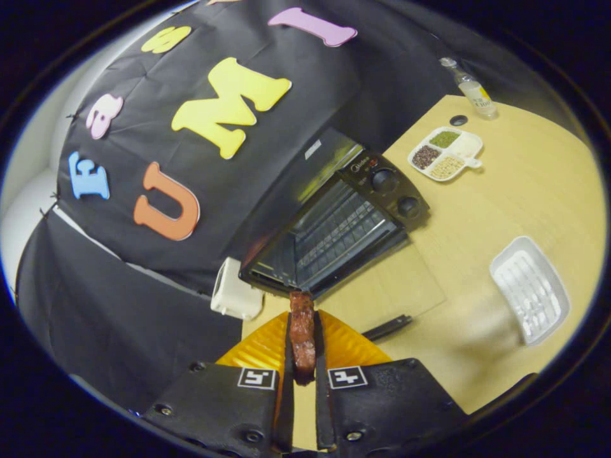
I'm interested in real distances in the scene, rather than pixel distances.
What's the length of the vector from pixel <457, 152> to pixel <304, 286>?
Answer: 481 millimeters
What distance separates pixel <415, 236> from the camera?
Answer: 345 millimeters
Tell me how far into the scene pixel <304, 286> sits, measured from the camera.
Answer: 437 millimeters
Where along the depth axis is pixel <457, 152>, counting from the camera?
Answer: 315 millimeters
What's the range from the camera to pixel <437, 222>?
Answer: 316 millimeters
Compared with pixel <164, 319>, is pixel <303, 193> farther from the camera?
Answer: No
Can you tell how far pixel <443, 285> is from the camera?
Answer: 247 millimeters
